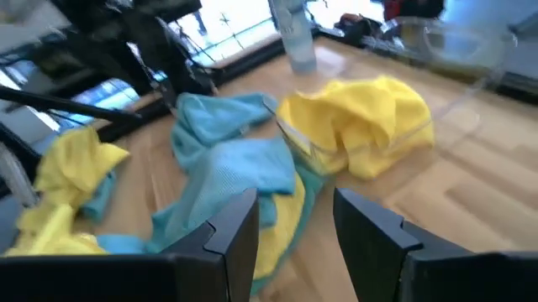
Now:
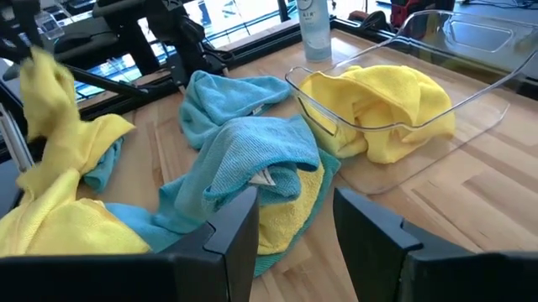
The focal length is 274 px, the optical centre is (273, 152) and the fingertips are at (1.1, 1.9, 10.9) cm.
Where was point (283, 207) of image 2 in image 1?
[264, 233]
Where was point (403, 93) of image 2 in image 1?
[377, 108]
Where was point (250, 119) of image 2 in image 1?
[230, 145]
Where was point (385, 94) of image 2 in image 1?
[359, 111]
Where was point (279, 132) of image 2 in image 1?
[257, 158]
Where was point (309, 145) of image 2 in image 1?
[286, 170]
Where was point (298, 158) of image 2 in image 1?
[271, 186]
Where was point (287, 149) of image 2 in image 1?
[262, 178]
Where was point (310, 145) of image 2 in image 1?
[287, 170]
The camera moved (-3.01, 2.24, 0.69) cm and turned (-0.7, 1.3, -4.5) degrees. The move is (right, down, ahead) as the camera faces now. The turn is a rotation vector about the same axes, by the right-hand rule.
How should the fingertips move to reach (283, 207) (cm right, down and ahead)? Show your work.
Same point in image 1: (264, 233)
Lens distortion: small
Corrected for the turn = (264, 233) rotated by (0.7, -1.3, 4.5) degrees = (252, 228)
Parallax in x = 252 - 283 = -31 px
Pixels from centre = 252 - 273 = -21 px
Depth = (focal length × move right - pixels from centre × move ahead) / parallax = (274 × (-3.01) - (-21) × 0.69) / (-31) = (-824.74 - (-14.49)) / (-31) = -810.25 / (-31) = 26.1 cm
Right of the camera = (x - centre x) × depth / focal length = (283 - 273) × 26.1 / 274 = 1.0 cm
Down from the camera = (y - centre y) × depth / focal length = (207 - 152) × 26.1 / 274 = 5.2 cm
Offset = (right, down, depth) - fingertips = (1.0, 5.2, 26.1) - (1.1, 1.9, 10.9) = (-0.1, 3.3, 15.2) cm
Between the fingers? no
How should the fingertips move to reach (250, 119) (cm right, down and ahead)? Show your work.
Same point in image 1: (230, 145)
Lens distortion: small
Corrected for the turn = (230, 145) rotated by (0.7, -1.3, 4.5) degrees = (224, 138)
Parallax in x = 224 - 250 = -26 px
Pixels from centre = 224 - 273 = -49 px
Depth = (focal length × move right - pixels from centre × move ahead) / parallax = (274 × (-3.01) - (-49) × 0.69) / (-26) = (-824.74 - (-33.81)) / (-26) = -790.93 / (-26) = 30.4 cm
Right of the camera = (x - centre x) × depth / focal length = (250 - 273) × 30.4 / 274 = -2.6 cm
Down from the camera = (y - centre y) × depth / focal length = (119 - 152) × 30.4 / 274 = -3.7 cm
Offset = (right, down, depth) - fingertips = (-2.6, -3.7, 30.4) - (1.1, 1.9, 10.9) = (-3.7, -5.6, 19.5) cm
Between the fingers? no
